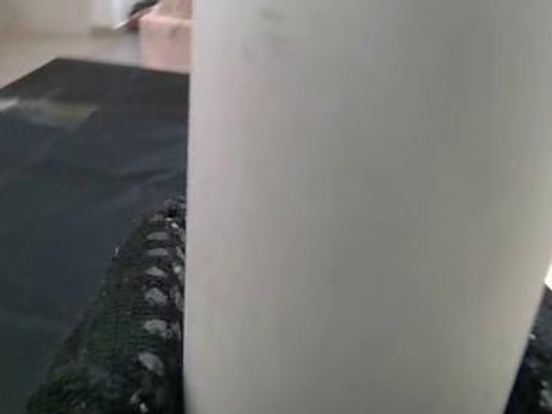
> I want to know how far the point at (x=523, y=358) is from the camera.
6.3 cm or so.
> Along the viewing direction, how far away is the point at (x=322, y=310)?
The point at (x=322, y=310) sits about 5.4 cm away.
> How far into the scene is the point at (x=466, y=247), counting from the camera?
It's 5.7 cm away.
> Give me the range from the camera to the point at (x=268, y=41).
Maybe 5.3 cm.
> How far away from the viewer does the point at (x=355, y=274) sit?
I'd say 5.5 cm.
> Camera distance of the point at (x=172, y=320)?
Close to 6.5 cm.
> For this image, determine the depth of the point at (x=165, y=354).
About 6.1 cm from the camera.
